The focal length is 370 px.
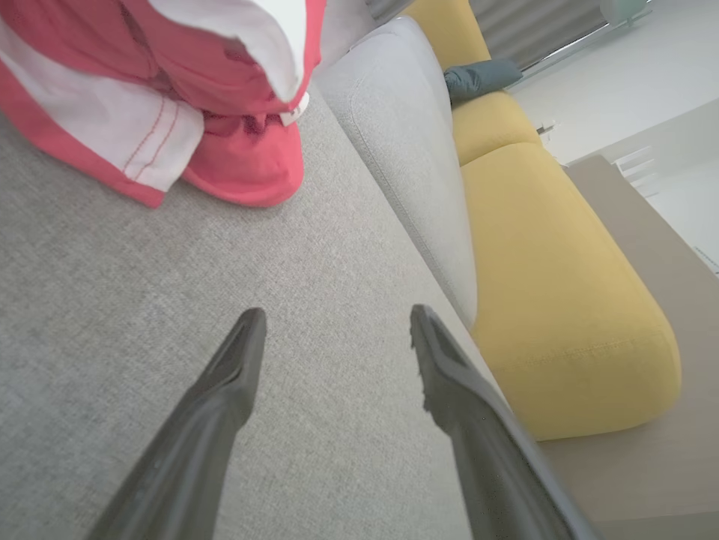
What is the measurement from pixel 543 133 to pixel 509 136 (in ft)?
2.44

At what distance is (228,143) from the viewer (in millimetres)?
160

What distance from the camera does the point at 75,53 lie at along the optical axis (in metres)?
0.12

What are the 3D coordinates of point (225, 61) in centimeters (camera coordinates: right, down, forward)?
(-4.0, -6.3, 11.0)

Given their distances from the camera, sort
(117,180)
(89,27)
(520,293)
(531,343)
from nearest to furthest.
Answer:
(89,27)
(117,180)
(531,343)
(520,293)

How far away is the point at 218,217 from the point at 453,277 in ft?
2.00

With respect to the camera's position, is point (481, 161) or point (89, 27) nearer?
point (89, 27)

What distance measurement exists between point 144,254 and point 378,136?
528 millimetres

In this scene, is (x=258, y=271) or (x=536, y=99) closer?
(x=258, y=271)

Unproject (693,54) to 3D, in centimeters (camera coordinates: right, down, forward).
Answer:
(174.8, -112.8, 196.2)

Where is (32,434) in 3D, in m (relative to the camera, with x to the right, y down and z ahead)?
(-0.093, 0.047, 0.093)

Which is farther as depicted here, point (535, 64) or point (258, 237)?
point (535, 64)

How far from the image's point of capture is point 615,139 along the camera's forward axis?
1.76 meters

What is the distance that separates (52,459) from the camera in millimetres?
95

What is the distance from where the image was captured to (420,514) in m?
0.23

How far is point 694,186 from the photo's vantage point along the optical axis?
1659 mm

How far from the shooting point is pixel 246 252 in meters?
0.18

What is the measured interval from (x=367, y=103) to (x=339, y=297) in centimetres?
48.4

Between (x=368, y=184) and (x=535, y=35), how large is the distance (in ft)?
11.93

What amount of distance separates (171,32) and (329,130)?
0.25 m

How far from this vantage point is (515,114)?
1.83 meters

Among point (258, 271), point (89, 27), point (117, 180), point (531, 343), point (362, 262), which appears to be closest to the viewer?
point (89, 27)

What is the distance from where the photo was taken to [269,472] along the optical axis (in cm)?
15.2
